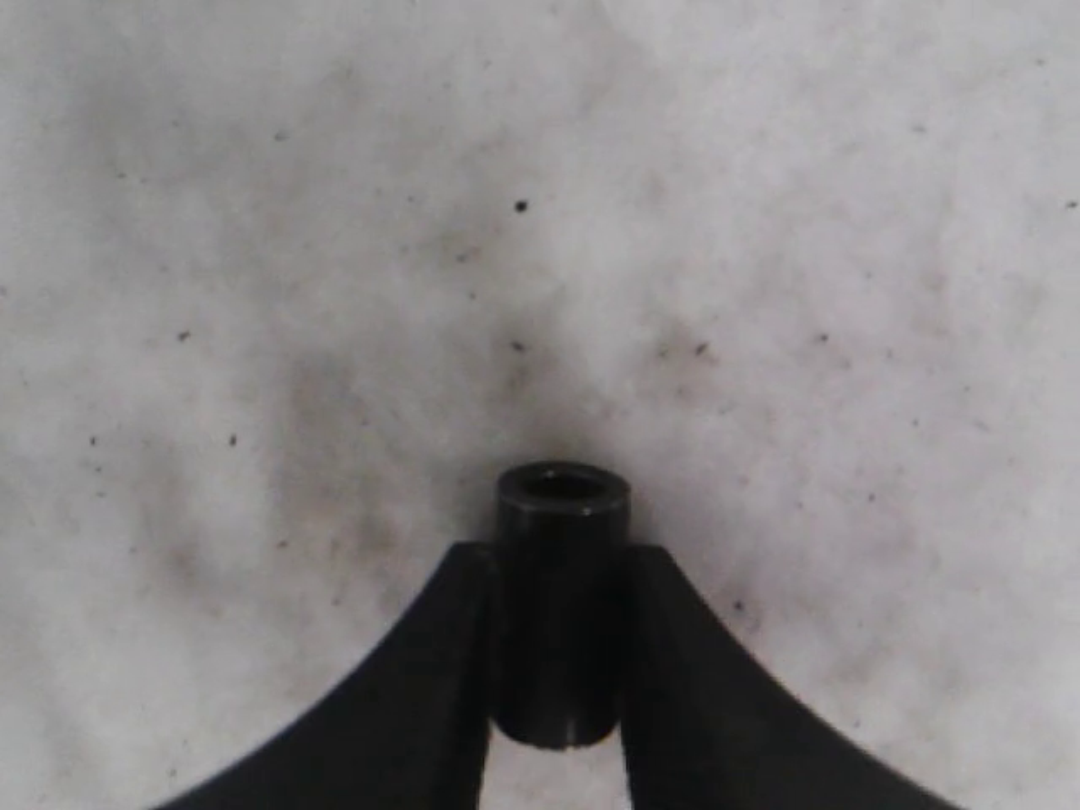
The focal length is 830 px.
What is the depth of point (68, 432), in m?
0.12
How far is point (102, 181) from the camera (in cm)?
11.8
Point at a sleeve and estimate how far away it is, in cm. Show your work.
Position in the image: (561, 616)
Edges: (561, 461), (561, 748)
Span in the image = 748 - 461 = 287 px
Physical span ≈ 3.7 cm
Depth = focal length · physical span / span in the image = 830 · 3.7 / 287 = 10.7 cm
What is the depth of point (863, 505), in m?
0.12
